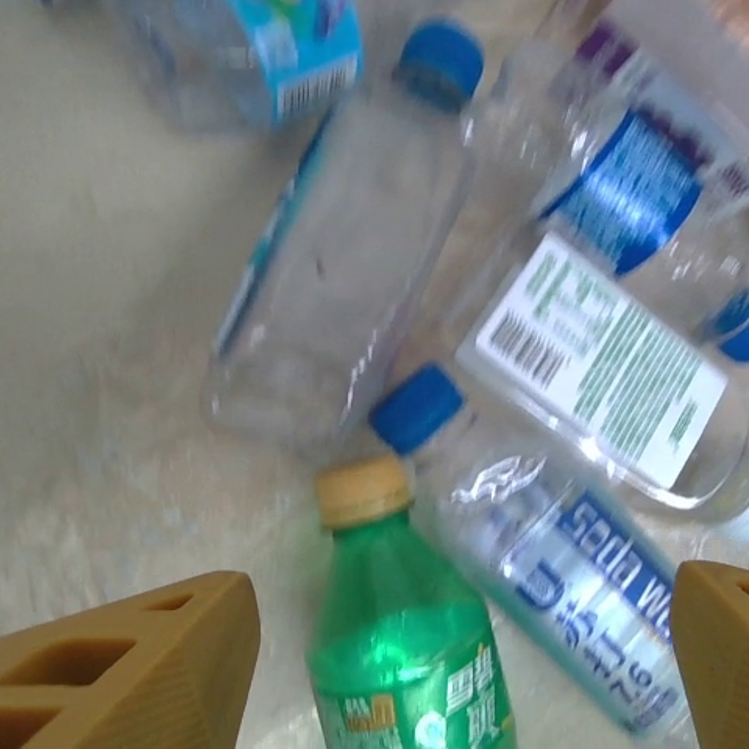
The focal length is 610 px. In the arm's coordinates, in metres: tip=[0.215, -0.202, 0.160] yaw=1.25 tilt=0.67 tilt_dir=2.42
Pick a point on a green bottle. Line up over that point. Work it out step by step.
Green bottle: pixel (409, 668)
Spot straight below the gripper: (358, 527)
Gap right in the image ≈ 0.013 m
Gap up in the image ≈ -0.038 m
Image right, in the arm's axes = (cos(yaw), sin(yaw)) = (cos(1.25), sin(1.25)) = (0.315, 0.949)
Image up, in the arm's axes = (-sin(yaw), cos(yaw)) = (-0.949, 0.315)
Move = gap right · image right + gap up · image up = 0.013 · (0.315, 0.949) + (-0.038) · (-0.949, 0.315) = (0.040, 0.000) m
New position = tip + move = (0.215, -0.202) + (0.040, 0.000) = (0.255, -0.202) m
Distance to move = √(0.040² + 0.000²) = 0.040 m
Lined up before the move (within 0.02 m)? 0.040 ≥ 0.02, so no
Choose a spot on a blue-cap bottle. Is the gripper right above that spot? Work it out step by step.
Blue-cap bottle: pixel (562, 562)
Spot straight below the gripper: (358, 527)
Gap right in the image ≈ 0.063 m
Gap up in the image ≈ -0.011 m
Image right, in the arm's axes = (cos(yaw), sin(yaw)) = (cos(1.25), sin(1.25)) = (0.315, 0.949)
Image up, in the arm's axes = (-sin(yaw), cos(yaw)) = (-0.949, 0.315)
Move = gap right · image right + gap up · image up = 0.063 · (0.315, 0.949) + (-0.011) · (-0.949, 0.315) = (0.030, 0.056) m
New position = tip + move = (0.215, -0.202) + (0.030, 0.056) = (0.245, -0.146) m
Distance to move = √(0.030² + 0.056²) = 0.064 m
Lined up (within 0.02 m)? 0.064 ≥ 0.02, so no
